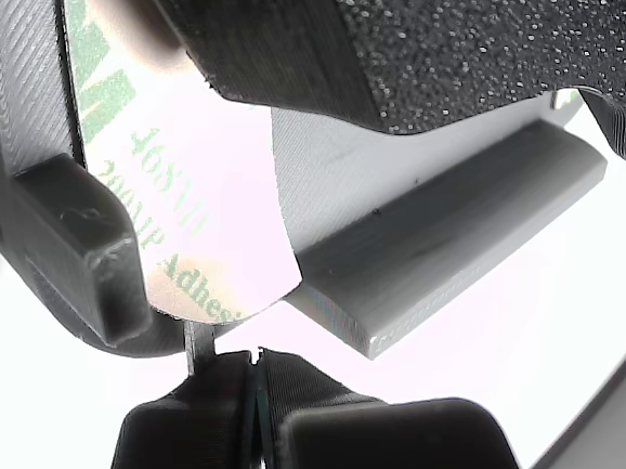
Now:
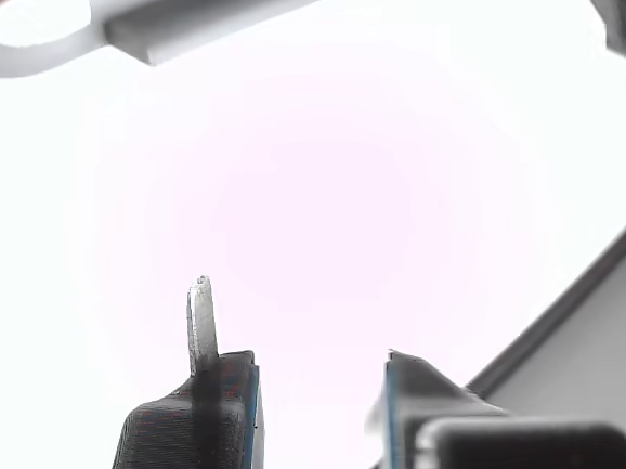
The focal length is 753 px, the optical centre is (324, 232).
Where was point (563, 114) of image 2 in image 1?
[604, 257]
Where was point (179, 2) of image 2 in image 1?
[383, 237]
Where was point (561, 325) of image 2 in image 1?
[564, 450]
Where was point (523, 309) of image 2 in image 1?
[538, 443]
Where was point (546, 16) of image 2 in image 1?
[609, 163]
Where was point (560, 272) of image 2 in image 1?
[572, 403]
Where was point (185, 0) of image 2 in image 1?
[390, 234]
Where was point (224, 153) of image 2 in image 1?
[320, 348]
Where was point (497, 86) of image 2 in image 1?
[560, 241]
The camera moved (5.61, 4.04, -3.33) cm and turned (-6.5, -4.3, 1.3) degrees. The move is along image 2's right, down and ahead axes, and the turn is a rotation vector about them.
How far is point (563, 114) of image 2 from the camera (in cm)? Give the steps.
Same point in image 1: (604, 257)
Lens distortion: too large to triangulate
Depth ≈ 47.8 cm
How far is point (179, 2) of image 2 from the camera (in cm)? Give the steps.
Same point in image 1: (383, 237)
Lens distortion: too large to triangulate
Depth ≈ 17.0 cm
